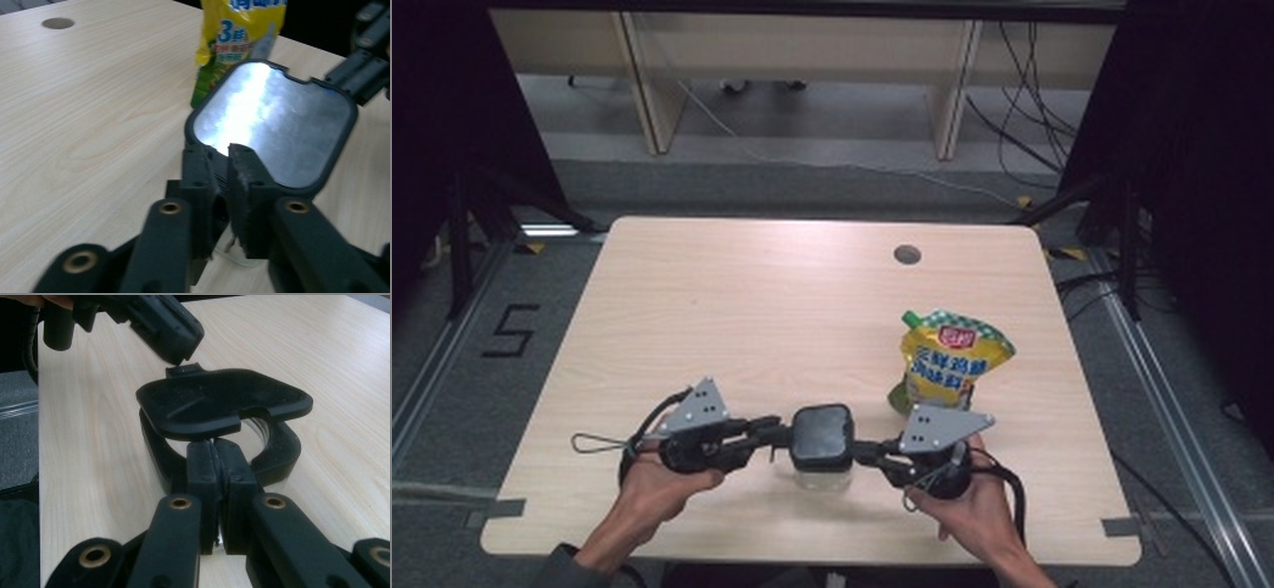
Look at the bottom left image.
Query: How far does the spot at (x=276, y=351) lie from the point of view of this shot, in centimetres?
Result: 37 centimetres
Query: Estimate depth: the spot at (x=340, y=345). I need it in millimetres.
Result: 393 millimetres
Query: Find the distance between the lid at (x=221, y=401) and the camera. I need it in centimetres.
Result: 14 centimetres
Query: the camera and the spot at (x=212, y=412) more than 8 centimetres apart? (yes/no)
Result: yes
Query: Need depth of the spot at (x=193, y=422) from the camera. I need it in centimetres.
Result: 12 centimetres
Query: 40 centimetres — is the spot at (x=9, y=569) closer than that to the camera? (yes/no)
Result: yes
